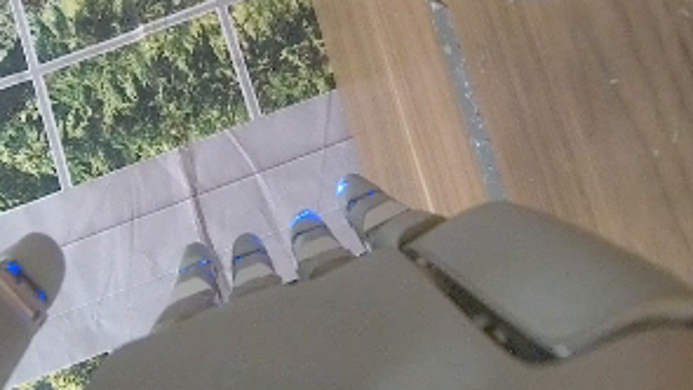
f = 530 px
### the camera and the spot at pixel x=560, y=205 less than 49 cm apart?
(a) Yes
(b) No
a

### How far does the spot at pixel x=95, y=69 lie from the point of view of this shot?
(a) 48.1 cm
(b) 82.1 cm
a

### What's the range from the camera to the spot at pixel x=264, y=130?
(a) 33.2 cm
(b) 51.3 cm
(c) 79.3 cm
b

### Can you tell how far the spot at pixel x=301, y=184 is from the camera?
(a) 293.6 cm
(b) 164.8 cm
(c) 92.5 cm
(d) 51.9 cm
d

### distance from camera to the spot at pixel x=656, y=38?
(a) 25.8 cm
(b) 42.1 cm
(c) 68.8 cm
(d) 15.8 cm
d

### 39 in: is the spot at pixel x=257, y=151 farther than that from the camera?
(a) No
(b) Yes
a

